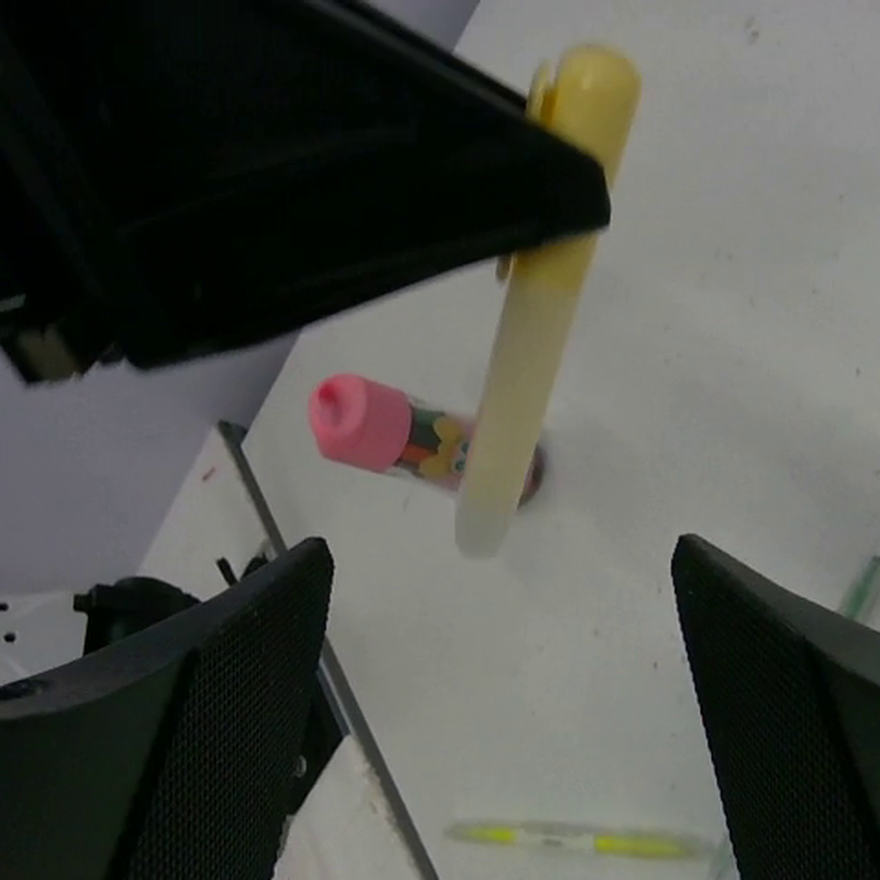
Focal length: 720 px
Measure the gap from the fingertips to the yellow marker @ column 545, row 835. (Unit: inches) 9.9
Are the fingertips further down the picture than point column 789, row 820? no
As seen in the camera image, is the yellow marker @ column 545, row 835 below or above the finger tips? below
